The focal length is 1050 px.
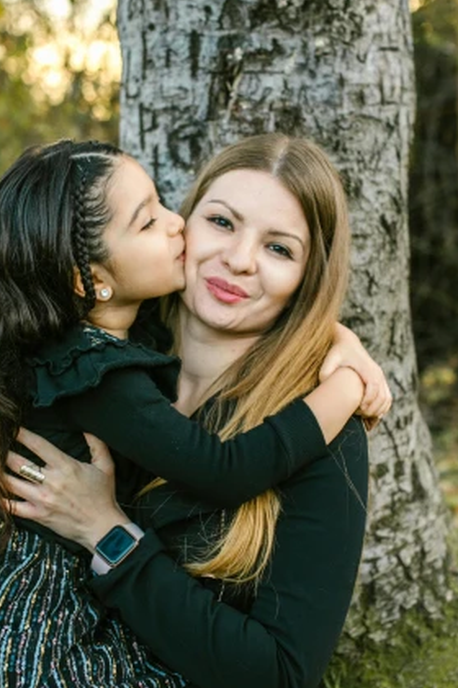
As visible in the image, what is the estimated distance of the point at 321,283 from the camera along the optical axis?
2.31 metres

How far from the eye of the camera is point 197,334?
240 cm

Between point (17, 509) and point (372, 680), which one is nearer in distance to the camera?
point (17, 509)

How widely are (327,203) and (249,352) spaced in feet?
1.20

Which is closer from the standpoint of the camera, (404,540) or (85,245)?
(85,245)

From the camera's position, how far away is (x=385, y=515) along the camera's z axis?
2.85m

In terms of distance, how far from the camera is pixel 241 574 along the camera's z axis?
212 centimetres

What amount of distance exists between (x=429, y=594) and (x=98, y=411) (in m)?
1.30

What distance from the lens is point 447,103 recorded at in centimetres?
655

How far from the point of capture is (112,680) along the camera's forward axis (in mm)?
2043

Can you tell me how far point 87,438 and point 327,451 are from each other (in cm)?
50

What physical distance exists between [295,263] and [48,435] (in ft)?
2.12

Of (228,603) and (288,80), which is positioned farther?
(288,80)

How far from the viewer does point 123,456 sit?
7.57 feet

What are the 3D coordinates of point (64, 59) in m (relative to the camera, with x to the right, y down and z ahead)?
(-1.01, -1.74, 6.40)

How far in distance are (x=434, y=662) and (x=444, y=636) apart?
8cm

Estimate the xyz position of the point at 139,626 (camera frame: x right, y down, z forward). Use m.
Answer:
(-0.18, 0.56, 2.04)

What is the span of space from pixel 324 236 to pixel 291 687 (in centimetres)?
96

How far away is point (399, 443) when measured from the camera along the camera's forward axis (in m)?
2.87

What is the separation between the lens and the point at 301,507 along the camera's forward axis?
2.13 metres

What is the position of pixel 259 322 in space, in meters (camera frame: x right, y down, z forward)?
(0.07, -0.05, 2.32)
